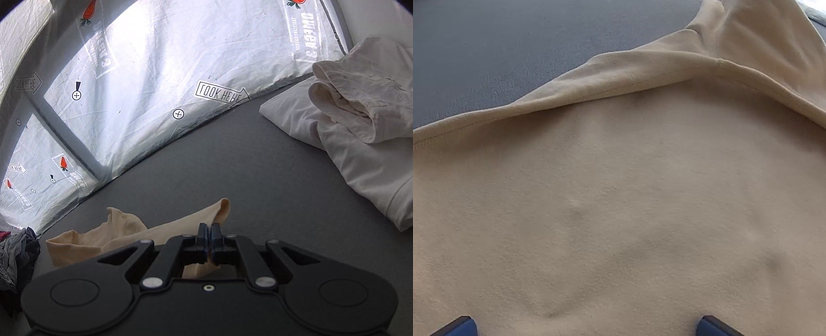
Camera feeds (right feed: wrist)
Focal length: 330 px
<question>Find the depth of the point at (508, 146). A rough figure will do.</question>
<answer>Approx. 8 in.</answer>
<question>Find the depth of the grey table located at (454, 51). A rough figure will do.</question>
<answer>Approx. 11 in.</answer>
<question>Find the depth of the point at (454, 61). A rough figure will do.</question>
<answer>Approx. 10 in.</answer>
